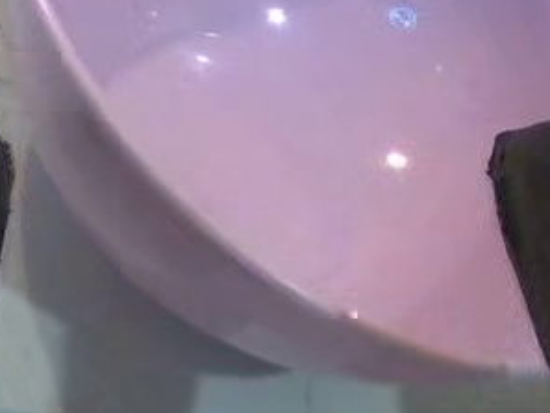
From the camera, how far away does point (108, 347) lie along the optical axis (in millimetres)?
150

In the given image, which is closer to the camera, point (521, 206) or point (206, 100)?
point (521, 206)

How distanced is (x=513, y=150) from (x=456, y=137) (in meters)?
0.104

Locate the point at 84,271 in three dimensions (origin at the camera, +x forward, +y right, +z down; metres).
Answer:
(0.154, -0.039, 0.013)

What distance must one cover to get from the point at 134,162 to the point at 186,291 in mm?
27

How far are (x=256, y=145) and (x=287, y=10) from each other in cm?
4.0

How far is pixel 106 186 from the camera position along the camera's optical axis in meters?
0.106

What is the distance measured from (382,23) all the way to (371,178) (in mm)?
44

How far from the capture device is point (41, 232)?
0.153 meters

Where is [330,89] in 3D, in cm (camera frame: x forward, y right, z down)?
(20.5, 1.5, -3.2)

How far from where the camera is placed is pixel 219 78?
197 millimetres

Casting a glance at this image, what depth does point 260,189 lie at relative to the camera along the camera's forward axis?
0.191 m

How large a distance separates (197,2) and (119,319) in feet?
0.280

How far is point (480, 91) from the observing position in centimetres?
20.2

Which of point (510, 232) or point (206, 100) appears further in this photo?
point (206, 100)

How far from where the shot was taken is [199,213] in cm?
9.8

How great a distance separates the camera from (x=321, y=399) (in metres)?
0.171

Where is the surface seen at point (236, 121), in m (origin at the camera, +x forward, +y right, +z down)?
(0.195, -0.010, -0.023)

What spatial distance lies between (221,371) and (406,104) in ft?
0.295

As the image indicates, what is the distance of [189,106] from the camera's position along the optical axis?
0.191 metres
